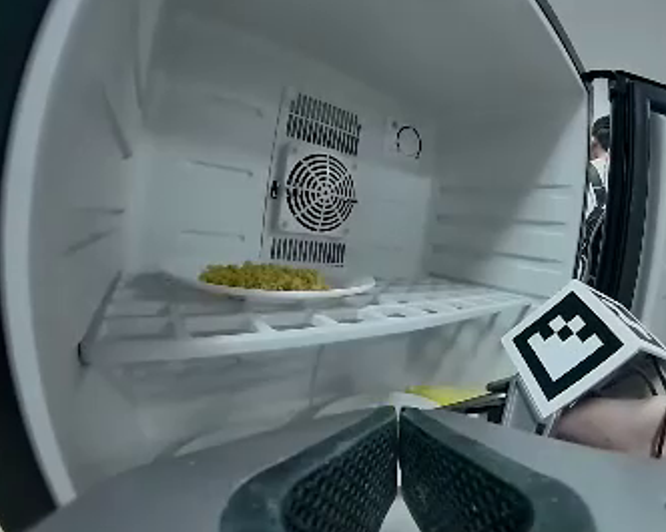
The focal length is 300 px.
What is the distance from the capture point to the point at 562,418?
0.13 meters

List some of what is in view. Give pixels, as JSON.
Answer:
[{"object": "white wire shelf", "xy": [350, 322]}]

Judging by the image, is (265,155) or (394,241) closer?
(265,155)

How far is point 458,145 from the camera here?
1.167 feet

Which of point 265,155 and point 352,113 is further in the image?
point 352,113

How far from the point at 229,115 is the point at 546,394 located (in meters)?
0.32

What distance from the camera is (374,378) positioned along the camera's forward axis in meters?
0.40

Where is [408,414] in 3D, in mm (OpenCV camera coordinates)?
(25, 52, 97)

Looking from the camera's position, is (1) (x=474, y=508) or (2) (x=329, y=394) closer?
(1) (x=474, y=508)

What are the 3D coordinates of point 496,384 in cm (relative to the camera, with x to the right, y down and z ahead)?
(10.4, 7.9, 17.2)

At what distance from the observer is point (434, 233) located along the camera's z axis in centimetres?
39.4

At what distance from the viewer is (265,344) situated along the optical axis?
0.436 ft

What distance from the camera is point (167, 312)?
14.7 cm

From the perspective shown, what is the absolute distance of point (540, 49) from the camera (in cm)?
18.2

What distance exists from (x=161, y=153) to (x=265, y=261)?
0.13 metres

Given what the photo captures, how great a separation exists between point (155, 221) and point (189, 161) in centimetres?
5.7

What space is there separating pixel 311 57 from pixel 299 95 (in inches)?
1.57

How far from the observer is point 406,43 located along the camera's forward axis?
0.736 ft
